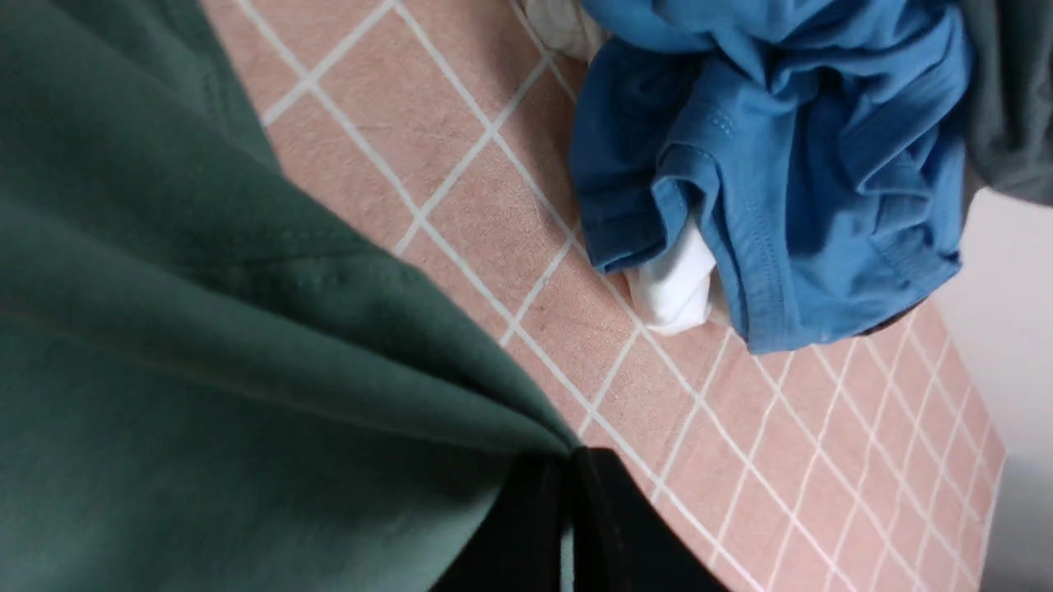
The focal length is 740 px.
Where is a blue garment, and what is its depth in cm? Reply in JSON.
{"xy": [769, 113], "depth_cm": 23.6}
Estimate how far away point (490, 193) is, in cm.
24.8
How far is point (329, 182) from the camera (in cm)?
20.6
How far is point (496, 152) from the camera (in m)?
0.251
